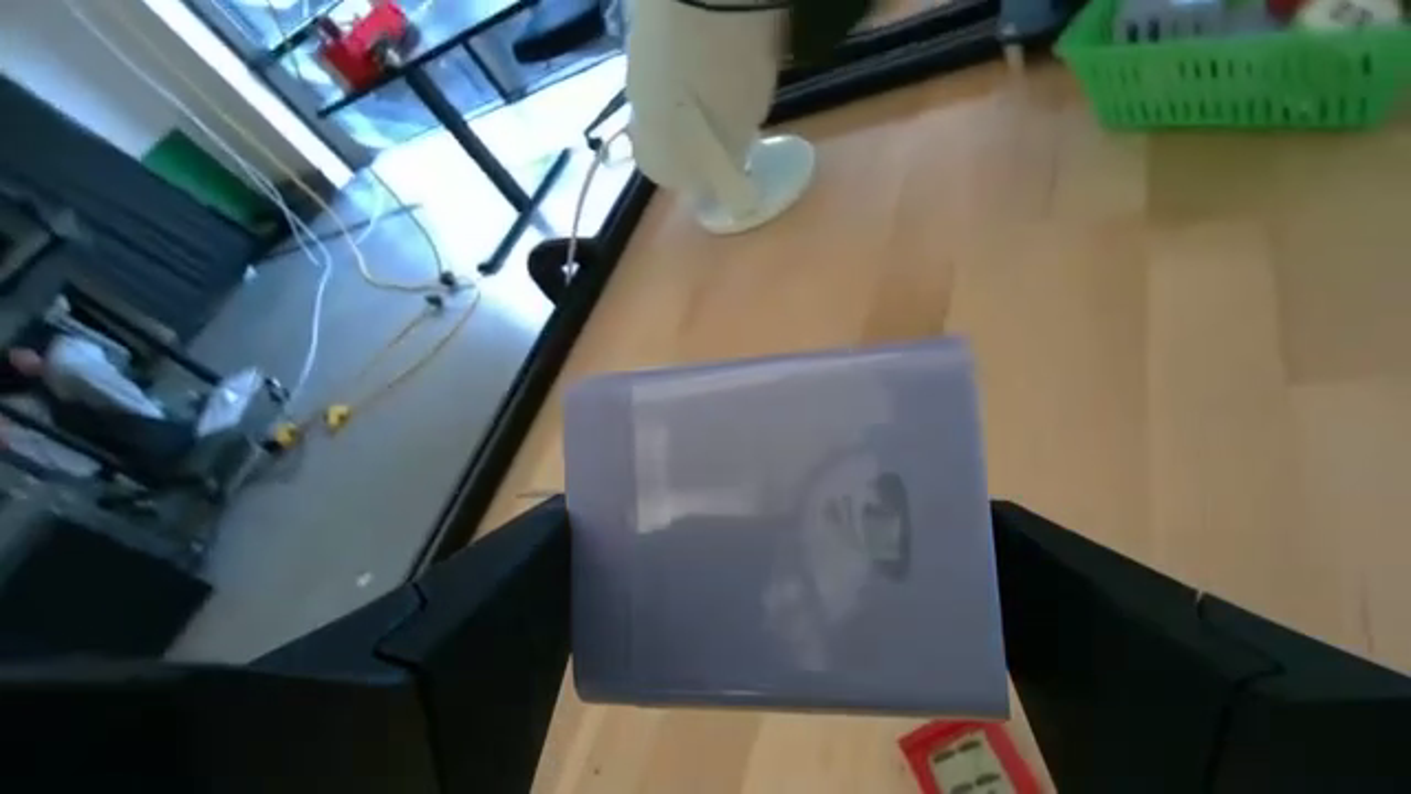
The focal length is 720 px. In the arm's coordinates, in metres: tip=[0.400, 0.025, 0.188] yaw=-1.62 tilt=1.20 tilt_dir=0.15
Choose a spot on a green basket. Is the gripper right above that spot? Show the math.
Green basket: pixel (1295, 78)
Spot straight below the gripper: (778, 529)
Offset right in the image ≈ 0.216 m
Offset up in the image ≈ 0.272 m
Image right, in the arm's axes = (cos(yaw), sin(yaw)) = (cos(-1.62), sin(-1.62)) = (-0.049, -0.999)
Image up, in the arm's axes = (-sin(yaw), cos(yaw)) = (0.999, -0.049)
Move = offset right * image right + offset up * image up = 0.216 * (-0.049, -0.999) + 0.272 * (0.999, -0.049) = (0.261, -0.229) m
Target = tip + move = (0.400, 0.025) + (0.261, -0.229) = (0.661, -0.204) m
Distance to move = sqrt(0.261^2 + (-0.229)^2) = 0.347 m
Lined up (within 0.02 m)? 0.347 >= 0.02, so no
